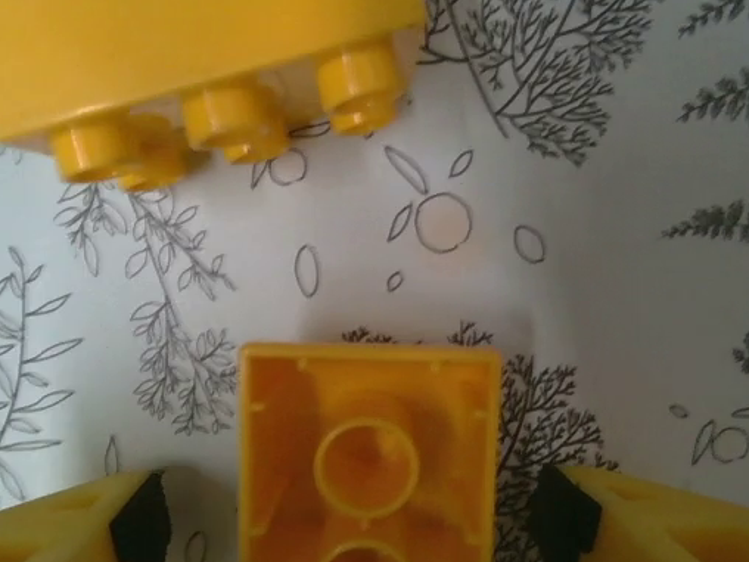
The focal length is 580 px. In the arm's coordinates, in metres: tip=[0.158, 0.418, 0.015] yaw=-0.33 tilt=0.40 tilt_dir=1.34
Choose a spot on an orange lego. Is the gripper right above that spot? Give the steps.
Orange lego: at (242, 33)
Spot straight below the gripper: (353, 496)
Offset right in the image ≈ -0.010 m
Offset up in the image ≈ 0.062 m
Image right, in the arm's axes = (cos(yaw), sin(yaw)) = (cos(-0.33), sin(-0.33)) = (0.946, -0.324)
Image up, in the arm's axes = (-sin(yaw), cos(yaw)) = (0.324, 0.946)
Move = offset right · image right + offset up · image up = -0.010 · (0.946, -0.324) + 0.062 · (0.324, 0.946) = (0.011, 0.062) m
Goal = tip + move = (0.158, 0.418) + (0.011, 0.062) = (0.169, 0.480) m
Length of the move = √(0.011² + 0.062²) = 0.063 m
Lined up (within 0.02 m)? 0.063 ≥ 0.02, so no
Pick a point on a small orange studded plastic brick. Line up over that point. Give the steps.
Small orange studded plastic brick: at (369, 438)
Spot straight below the gripper: (353, 496)
Offset right in the image ≈ 0.003 m
Offset up in the image ≈ 0.014 m
Image right, in the arm's axes = (cos(yaw), sin(yaw)) = (cos(-0.33), sin(-0.33)) = (0.946, -0.324)
Image up, in the arm's axes = (-sin(yaw), cos(yaw)) = (0.324, 0.946)
Move = offset right · image right + offset up · image up = 0.003 · (0.946, -0.324) + 0.014 · (0.324, 0.946) = (0.007, 0.012) m
Goal = tip + move = (0.158, 0.418) + (0.007, 0.012) = (0.165, 0.430) m
Length of the move = √(0.007² + 0.012²) = 0.014 m
Lined up before the move (within 0.02 m)? 0.014 < 0.02, so yes
